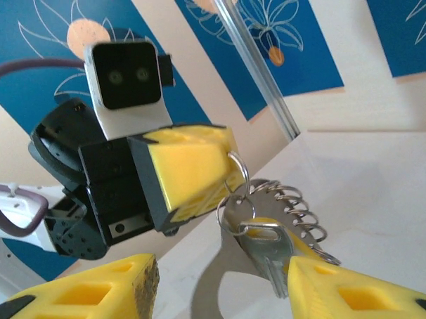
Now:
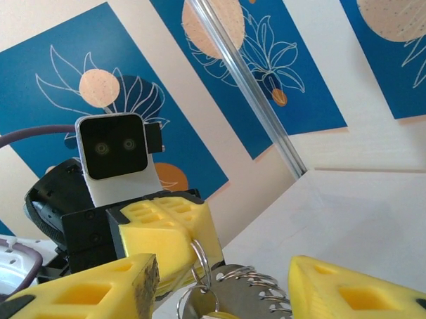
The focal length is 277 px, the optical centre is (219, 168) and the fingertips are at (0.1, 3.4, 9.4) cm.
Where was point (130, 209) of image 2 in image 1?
[153, 135]
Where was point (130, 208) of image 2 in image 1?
[152, 134]
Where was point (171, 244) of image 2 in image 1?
[205, 159]
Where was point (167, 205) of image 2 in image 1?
[189, 131]
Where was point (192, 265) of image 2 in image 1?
[224, 181]
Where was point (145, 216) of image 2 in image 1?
[171, 138]
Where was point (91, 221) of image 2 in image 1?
[109, 152]
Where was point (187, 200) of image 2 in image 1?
[208, 126]
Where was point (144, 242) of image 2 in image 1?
[176, 160]
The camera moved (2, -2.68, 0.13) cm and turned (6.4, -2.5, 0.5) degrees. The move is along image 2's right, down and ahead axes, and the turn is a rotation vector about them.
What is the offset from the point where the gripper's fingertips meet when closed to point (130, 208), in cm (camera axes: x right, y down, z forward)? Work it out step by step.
Same point in image 1: (152, 134)
Lens distortion: small
Without the rotation = (152, 134) rotated by (-6.4, 2.5, -0.5) degrees = (165, 166)
Parallax in y = 166 - 208 = -42 px
Pixels from centre = 166 - 168 = -2 px
Depth = (focal length * move down - pixels from centre * move ahead) / parallax = (277 * (-2.68) - (-2) * 0.13) / (-42) = (-742.36 - (-0.26)) / (-42) = -742.1 / (-42) = 17.7 cm
Right of the camera = (x - centre x) * depth / focal length = (130 - 219) * 17.7 / 277 = -5.7 cm
Down from the camera = (y - centre y) * depth / focal length = (208 - 168) * 17.7 / 277 = 2.6 cm
From the fingertips = (right, down, depth) - fingertips = (-5.7, 2.6, 17.7) - (0.1, 3.4, 9.4) = (-5.8, -0.8, 8.3) cm
Would the fingertips close on that exact spot? no
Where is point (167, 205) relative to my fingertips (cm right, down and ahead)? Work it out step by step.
Same point in image 1: (189, 131)
Lens distortion: small
Without the rotation = (189, 131) rotated by (-6.4, 2.5, -0.5) degrees = (201, 162)
Parallax in y = 162 - 205 = -43 px
Pixels from centre = 162 - 168 = -6 px
Depth = (focal length * move down - pixels from centre * move ahead) / parallax = (277 * (-2.68) - (-6) * 0.13) / (-43) = (-742.36 - (-0.78)) / (-43) = -741.58 / (-43) = 17.2 cm
Right of the camera = (x - centre x) * depth / focal length = (167 - 219) * 17.2 / 277 = -3.2 cm
Down from the camera = (y - centre y) * depth / focal length = (205 - 168) * 17.2 / 277 = 2.3 cm
From the fingertips = (right, down, depth) - fingertips = (-3.2, 2.3, 17.2) - (0.1, 3.4, 9.4) = (-3.3, -1.1, 7.8) cm
Would the fingertips close on that exact spot? no
